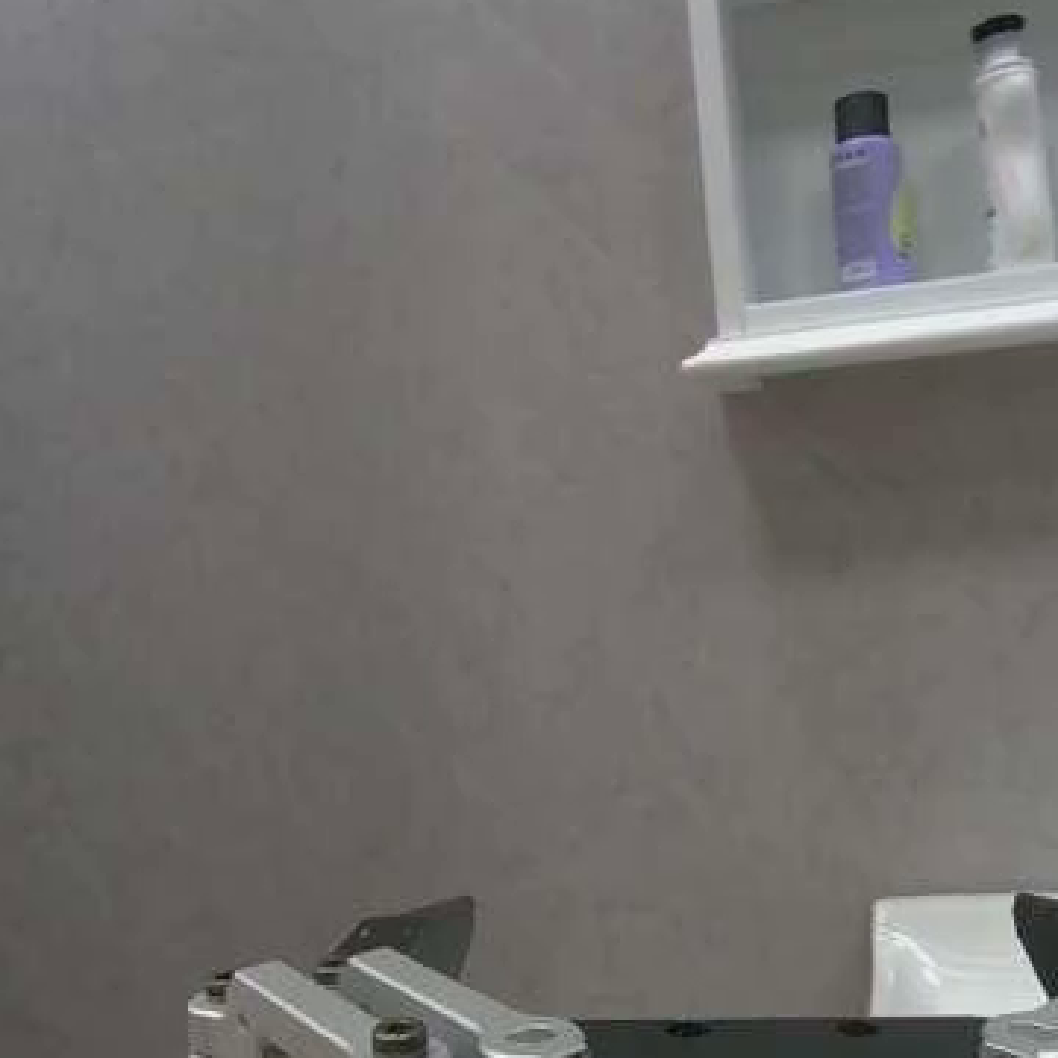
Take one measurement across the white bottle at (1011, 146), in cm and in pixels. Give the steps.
Real span ≈ 14.7 cm
Endpoints: (997, 16), (1025, 265)
Span in the image = √((1025 - 997)² + (265 - 16)²) = 251 px
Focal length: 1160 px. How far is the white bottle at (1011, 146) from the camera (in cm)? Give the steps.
Depth = focal length · real span / span in the image = 1160 · 14.7 / 251 = 67.9 cm
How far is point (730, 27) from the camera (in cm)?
70.9
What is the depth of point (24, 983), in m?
0.965
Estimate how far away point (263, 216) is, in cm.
83.8
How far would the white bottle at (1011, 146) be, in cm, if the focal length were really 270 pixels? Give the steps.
Depth = focal length · real span / span in the image = 270 · 14.7 / 251 = 15.8 cm
